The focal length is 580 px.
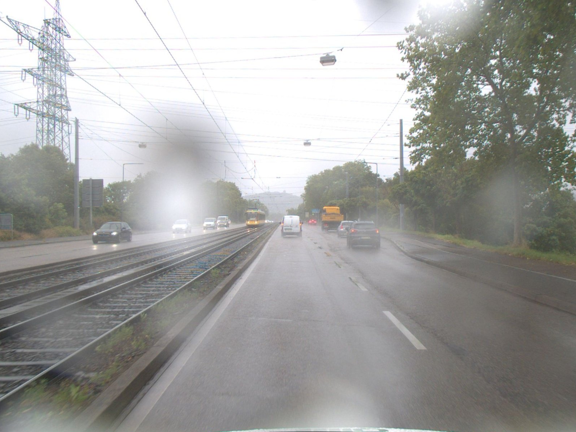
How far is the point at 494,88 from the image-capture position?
23.7m

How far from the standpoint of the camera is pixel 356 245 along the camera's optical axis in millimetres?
30130

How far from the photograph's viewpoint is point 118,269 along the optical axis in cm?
2202

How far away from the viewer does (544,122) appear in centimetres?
2379

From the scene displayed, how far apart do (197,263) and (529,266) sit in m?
13.0

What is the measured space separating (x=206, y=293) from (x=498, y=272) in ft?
27.7

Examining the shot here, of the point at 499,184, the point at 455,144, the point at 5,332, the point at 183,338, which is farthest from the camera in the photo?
the point at 499,184

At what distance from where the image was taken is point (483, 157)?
25.5 metres

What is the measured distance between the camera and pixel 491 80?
22.8 metres

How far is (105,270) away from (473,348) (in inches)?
674

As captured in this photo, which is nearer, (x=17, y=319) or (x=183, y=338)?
(x=183, y=338)

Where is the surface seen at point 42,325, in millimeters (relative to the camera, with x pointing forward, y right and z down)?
(9297, -3850, 1632)

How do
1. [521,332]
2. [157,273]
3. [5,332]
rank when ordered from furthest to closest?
[157,273], [5,332], [521,332]

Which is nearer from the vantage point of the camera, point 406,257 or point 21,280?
point 21,280

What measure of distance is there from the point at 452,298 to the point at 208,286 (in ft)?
21.0

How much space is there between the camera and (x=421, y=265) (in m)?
21.8

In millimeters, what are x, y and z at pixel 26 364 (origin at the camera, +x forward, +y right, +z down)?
(7281, -3207, 1742)

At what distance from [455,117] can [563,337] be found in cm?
1523

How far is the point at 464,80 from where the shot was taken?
21254 mm

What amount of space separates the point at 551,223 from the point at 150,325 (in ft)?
130

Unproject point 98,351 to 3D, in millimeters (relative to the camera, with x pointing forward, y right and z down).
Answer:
(7384, -2372, 1610)

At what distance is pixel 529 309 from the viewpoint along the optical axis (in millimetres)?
10391

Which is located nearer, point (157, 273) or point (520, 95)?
point (157, 273)
